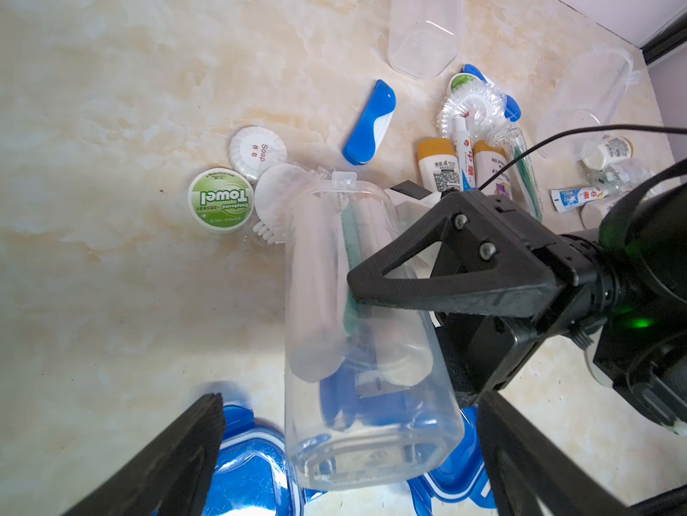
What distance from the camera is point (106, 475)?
6.82 inches

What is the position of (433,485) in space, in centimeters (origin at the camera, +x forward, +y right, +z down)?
(23.4, 7.2, 16.8)

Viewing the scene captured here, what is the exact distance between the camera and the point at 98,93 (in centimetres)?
20.5

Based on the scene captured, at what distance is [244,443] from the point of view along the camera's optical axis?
0.195m

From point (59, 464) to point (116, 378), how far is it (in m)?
0.045

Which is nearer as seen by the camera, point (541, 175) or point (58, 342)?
point (58, 342)

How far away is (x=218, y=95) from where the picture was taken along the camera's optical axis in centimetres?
23.6

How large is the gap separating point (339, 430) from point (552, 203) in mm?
404

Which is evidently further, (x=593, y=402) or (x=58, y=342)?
(x=593, y=402)

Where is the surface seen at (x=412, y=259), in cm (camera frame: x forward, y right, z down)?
(16.6, 4.0, 0.0)

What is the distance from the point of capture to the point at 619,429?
0.333m

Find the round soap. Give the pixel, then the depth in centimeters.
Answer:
(257, 152), 23.6 centimeters

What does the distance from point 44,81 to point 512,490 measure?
324 millimetres

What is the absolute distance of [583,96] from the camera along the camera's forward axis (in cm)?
37.6

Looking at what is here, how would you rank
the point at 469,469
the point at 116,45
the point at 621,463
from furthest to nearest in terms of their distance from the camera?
the point at 621,463, the point at 469,469, the point at 116,45

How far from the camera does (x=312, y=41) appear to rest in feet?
0.922

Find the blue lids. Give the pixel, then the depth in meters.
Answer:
(243,470), 0.195 meters

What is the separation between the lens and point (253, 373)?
210 mm

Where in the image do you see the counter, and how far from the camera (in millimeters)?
(66, 268), 182 millimeters

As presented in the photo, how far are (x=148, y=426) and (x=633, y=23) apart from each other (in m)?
1.000

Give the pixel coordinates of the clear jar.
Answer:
(360,312)
